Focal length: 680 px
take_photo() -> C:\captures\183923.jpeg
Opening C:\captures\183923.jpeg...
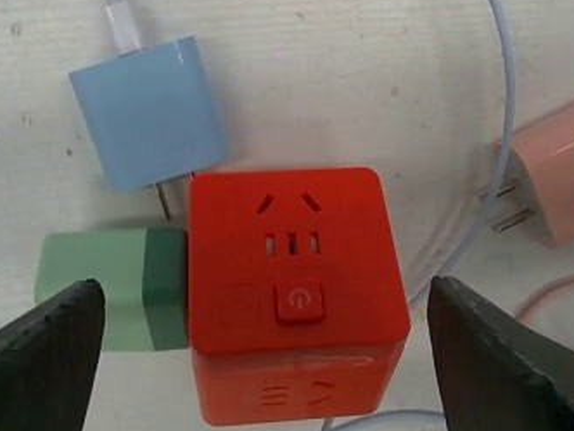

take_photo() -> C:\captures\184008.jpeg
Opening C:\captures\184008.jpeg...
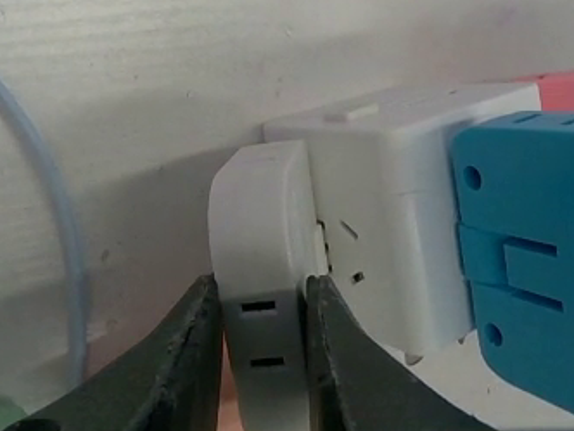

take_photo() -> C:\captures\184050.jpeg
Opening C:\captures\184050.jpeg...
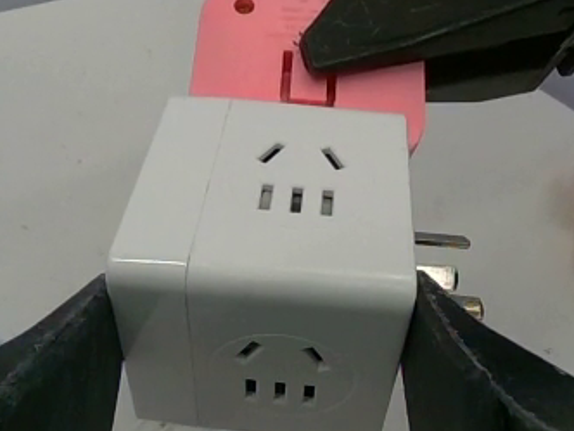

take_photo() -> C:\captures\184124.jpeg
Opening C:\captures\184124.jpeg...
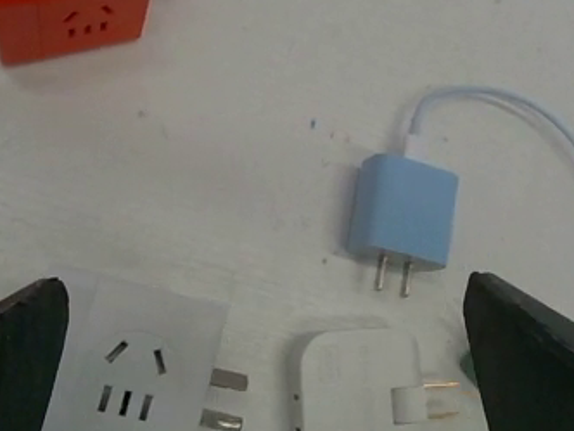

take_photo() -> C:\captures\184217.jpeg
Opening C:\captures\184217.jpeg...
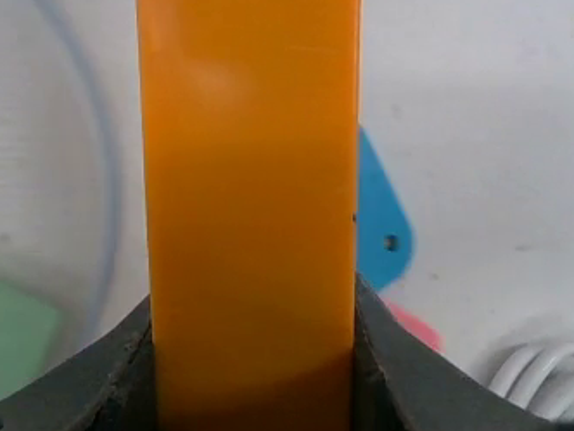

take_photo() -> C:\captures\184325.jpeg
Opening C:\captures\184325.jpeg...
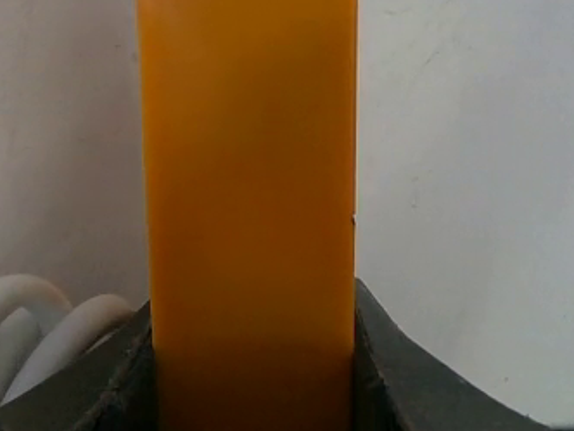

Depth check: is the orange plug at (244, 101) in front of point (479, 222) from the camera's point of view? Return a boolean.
true
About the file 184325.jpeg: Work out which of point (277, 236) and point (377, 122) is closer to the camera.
point (277, 236)
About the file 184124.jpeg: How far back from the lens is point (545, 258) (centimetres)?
around 33.5 cm
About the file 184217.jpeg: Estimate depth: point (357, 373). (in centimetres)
around 10.4 cm
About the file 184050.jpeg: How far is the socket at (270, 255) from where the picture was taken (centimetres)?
around 12.7 cm
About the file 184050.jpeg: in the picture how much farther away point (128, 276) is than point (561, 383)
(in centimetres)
around 3.7 cm
